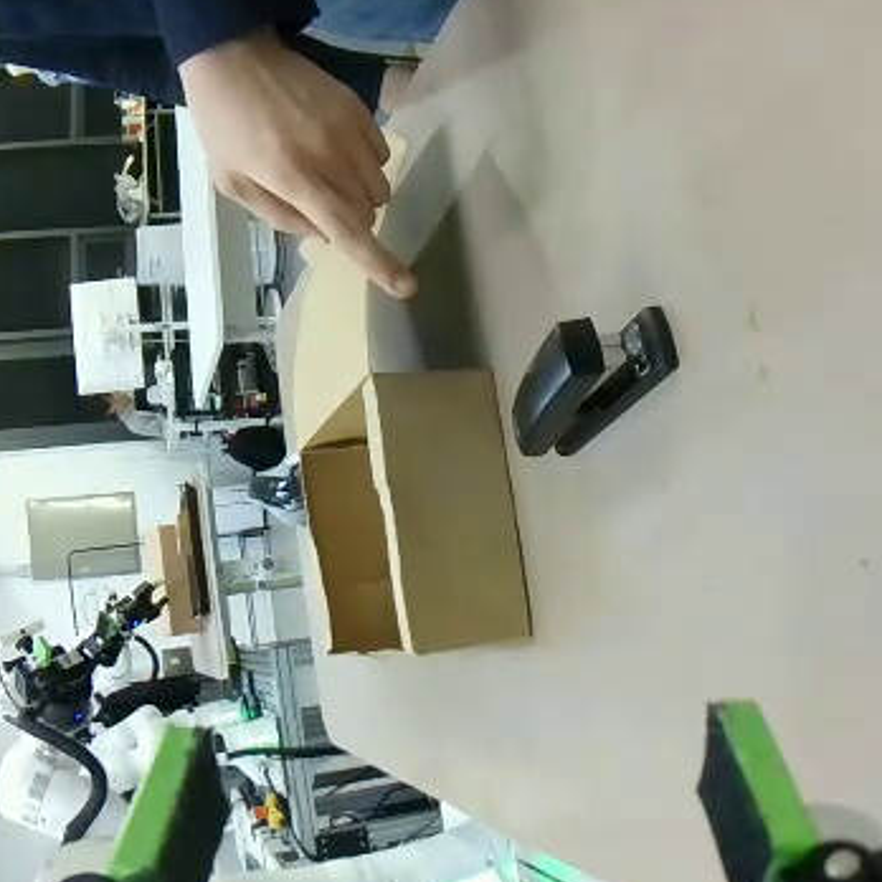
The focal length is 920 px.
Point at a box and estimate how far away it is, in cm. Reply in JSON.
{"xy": [409, 498], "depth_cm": 57.1}
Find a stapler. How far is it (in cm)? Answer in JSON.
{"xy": [584, 378], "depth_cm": 40.7}
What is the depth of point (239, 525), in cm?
587.5
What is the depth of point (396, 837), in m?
2.415
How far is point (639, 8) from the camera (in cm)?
39.5
